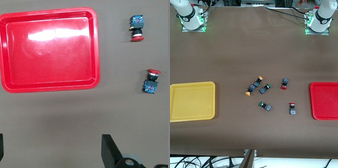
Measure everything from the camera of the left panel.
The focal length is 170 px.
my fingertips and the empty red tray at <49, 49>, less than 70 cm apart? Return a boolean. True
